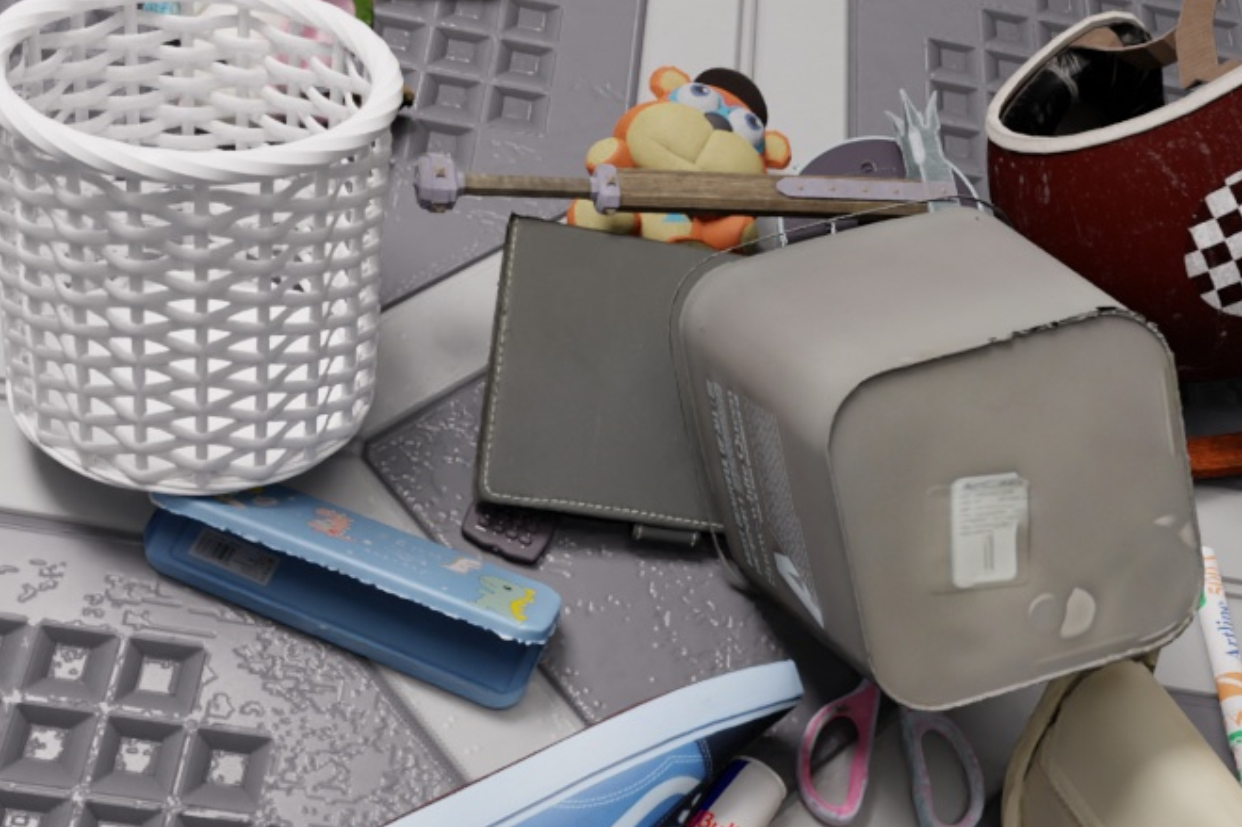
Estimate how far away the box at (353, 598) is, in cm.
85.4
